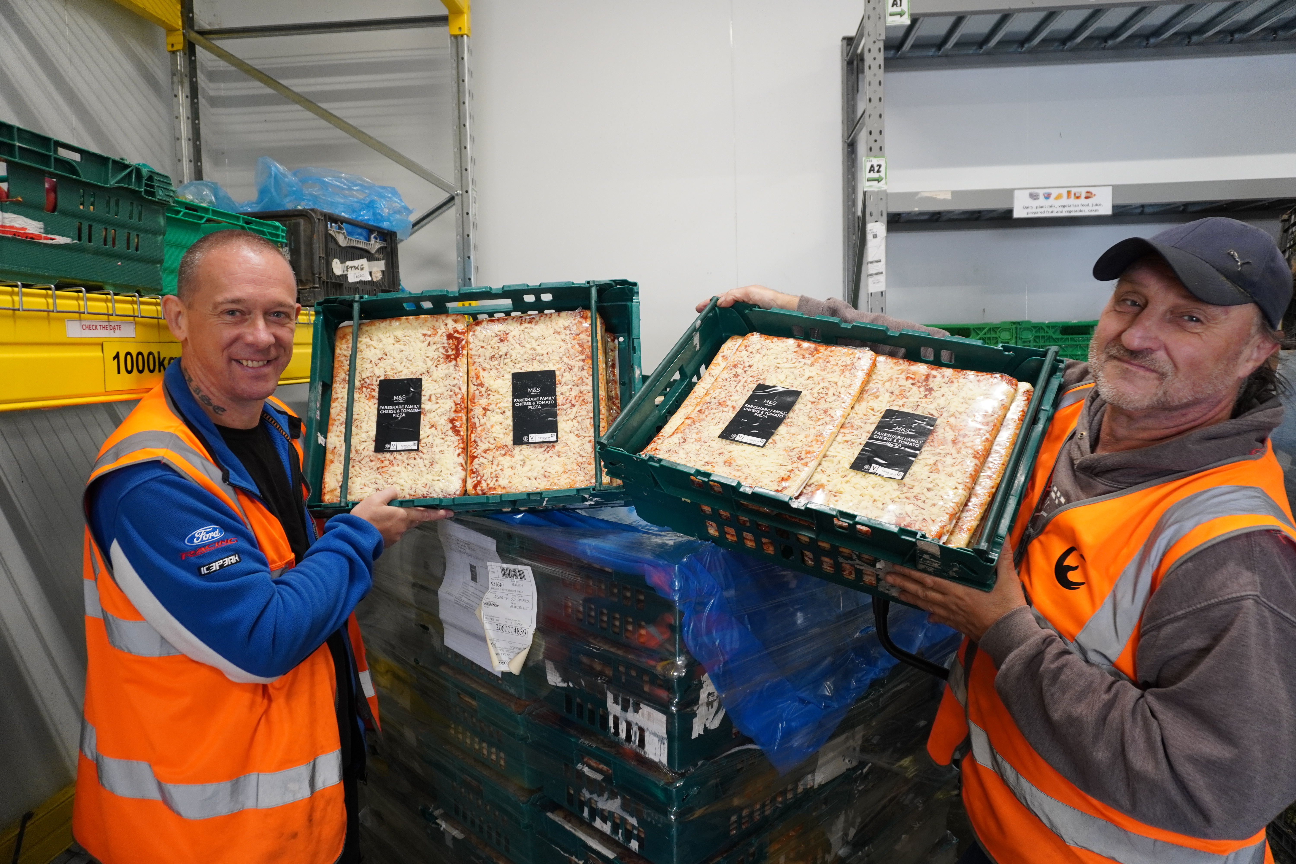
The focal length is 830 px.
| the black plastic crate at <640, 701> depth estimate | 1.32 metres. |
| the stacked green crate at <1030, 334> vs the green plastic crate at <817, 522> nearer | The green plastic crate. |
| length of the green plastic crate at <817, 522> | 0.60 metres. |
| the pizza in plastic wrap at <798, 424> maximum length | 0.37 metres. |
